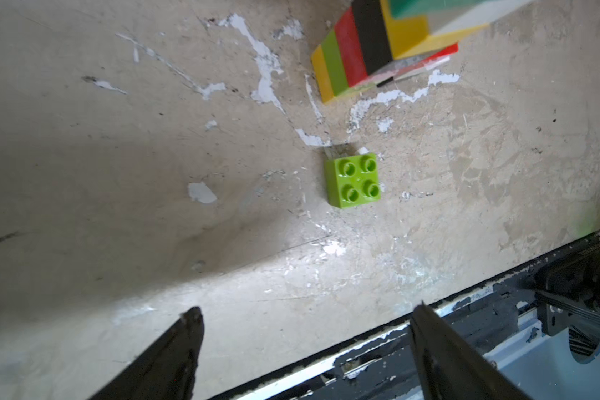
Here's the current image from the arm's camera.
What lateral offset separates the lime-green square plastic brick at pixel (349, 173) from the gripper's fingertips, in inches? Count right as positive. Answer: 1.0
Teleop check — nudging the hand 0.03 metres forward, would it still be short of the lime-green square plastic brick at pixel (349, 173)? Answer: Yes.
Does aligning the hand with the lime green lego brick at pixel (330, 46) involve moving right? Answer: Yes.
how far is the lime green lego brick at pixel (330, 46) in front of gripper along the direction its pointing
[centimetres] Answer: 9.4
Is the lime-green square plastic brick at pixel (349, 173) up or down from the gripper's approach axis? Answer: up
